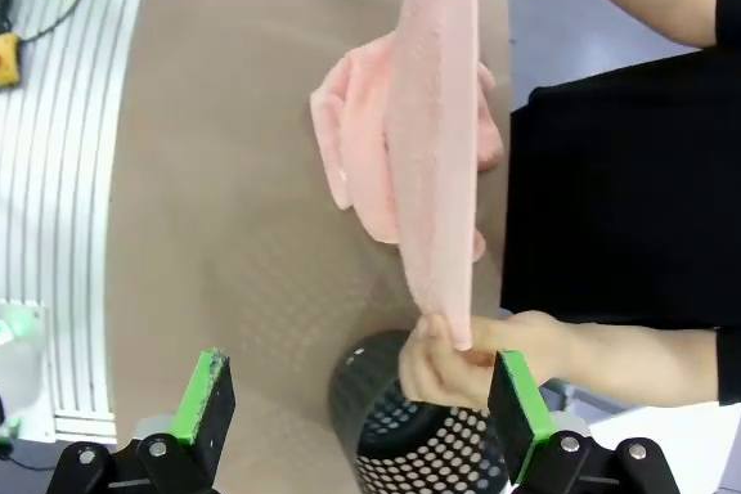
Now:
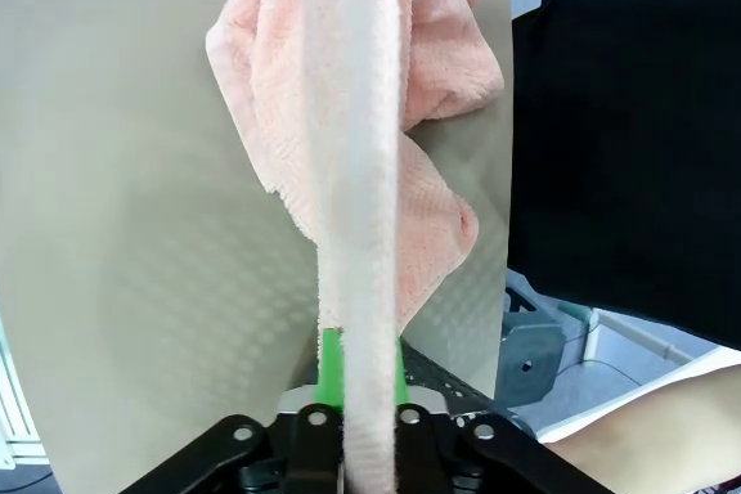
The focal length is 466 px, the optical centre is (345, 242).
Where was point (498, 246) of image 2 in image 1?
[495, 273]
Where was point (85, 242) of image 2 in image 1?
[200, 227]
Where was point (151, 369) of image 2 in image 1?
[231, 337]
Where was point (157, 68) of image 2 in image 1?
[273, 112]
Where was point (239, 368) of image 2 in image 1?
[300, 344]
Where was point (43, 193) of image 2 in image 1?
[173, 185]
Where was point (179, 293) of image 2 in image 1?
[265, 277]
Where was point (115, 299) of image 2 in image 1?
[215, 274]
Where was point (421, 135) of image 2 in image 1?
hidden
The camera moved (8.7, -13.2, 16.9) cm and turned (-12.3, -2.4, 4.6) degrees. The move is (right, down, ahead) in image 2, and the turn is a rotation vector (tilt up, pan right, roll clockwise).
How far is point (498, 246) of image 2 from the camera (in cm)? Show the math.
In image 1: (495, 273)
Lens distortion: small
Without the rotation = (495, 273) rotated by (12.3, 2.4, -4.6) degrees = (517, 159)
Disparity in y = 159 − 246 = -87 px
Pixels from centre = 159 − 242 = -83 px
Depth = (focal length × move down − pixels from centre × move ahead) ÷ disparity = (466 × (-13.2) − (-83) × 16.9) ÷ (-87) = (-6151.2 − (-1402.7)) ÷ (-87) = -4748.5 ÷ (-87) = 54.6 cm
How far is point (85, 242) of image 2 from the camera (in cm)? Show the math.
In image 1: (200, 227)
Lens distortion: too large to triangulate
Depth ≈ 41.5 cm
